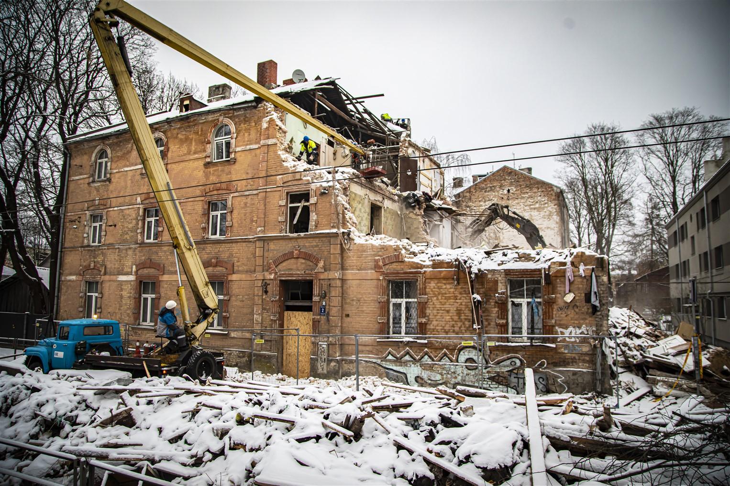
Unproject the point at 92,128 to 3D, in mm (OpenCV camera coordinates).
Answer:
(-15522, -6530, 26000)

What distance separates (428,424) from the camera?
7914 millimetres

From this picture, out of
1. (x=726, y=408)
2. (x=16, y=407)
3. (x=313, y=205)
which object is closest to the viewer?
(x=726, y=408)

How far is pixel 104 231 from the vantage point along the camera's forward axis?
2234 centimetres

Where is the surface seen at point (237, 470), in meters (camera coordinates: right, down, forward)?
(-2.03, 3.65, 7.32)

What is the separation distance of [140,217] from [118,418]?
1392 cm

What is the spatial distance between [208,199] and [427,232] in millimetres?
10334

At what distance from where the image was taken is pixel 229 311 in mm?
18016

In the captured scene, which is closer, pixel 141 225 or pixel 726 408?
pixel 726 408

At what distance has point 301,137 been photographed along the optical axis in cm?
1930

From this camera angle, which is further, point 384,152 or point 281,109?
point 384,152

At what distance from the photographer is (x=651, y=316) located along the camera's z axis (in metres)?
38.2

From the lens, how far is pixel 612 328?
1962cm

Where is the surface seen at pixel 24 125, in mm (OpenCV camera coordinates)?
(-16775, -5800, 22531)

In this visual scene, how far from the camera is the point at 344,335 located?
13.0m

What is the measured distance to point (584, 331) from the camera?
13.2 meters

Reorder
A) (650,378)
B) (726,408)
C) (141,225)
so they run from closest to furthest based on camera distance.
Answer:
(726,408) < (650,378) < (141,225)

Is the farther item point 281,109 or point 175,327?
point 281,109

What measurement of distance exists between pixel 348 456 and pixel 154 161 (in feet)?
32.1

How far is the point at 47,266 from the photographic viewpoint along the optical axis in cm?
3550

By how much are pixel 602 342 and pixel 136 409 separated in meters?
11.9

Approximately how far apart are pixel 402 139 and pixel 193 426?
17.4m

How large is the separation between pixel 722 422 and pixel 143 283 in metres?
21.0
